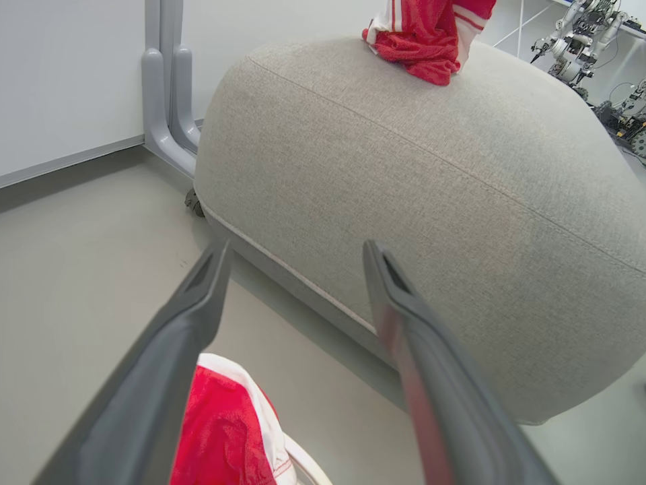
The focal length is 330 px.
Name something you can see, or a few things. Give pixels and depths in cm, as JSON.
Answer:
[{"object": "seat", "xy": [404, 188], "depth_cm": 34.5}, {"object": "grey post", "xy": [165, 87], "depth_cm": 62.0}]

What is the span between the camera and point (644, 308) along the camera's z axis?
12.06 inches

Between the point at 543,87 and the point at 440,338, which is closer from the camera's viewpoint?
the point at 440,338

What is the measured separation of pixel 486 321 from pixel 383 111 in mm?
245

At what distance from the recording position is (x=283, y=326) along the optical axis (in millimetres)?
528

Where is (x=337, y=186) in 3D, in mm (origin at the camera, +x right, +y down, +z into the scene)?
(16, -62, 368)

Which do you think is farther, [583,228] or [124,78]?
[124,78]

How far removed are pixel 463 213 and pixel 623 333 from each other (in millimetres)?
181

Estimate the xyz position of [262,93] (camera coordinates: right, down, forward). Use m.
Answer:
(-0.072, -0.176, 0.384)

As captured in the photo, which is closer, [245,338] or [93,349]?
[93,349]

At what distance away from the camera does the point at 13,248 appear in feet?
1.476

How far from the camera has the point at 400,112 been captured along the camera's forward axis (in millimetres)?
360

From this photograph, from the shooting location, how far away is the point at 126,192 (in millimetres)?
619

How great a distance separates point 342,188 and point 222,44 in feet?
1.759

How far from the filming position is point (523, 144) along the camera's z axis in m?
0.360

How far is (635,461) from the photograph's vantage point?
1.783 ft

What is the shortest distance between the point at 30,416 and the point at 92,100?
484mm

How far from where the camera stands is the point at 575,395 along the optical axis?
13.77 inches
